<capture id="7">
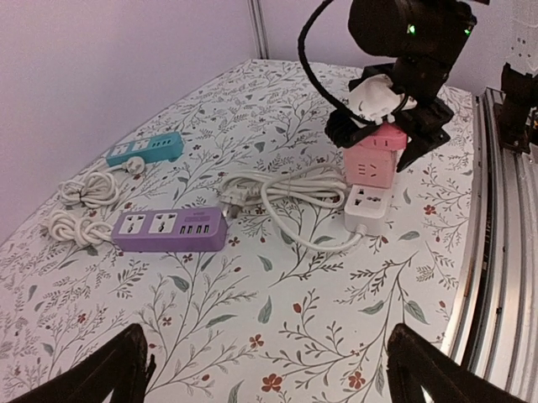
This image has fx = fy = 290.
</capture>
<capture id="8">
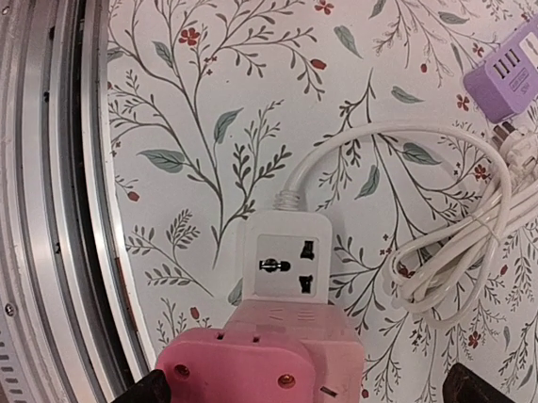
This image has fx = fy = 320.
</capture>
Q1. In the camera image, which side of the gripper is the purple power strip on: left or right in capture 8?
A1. right

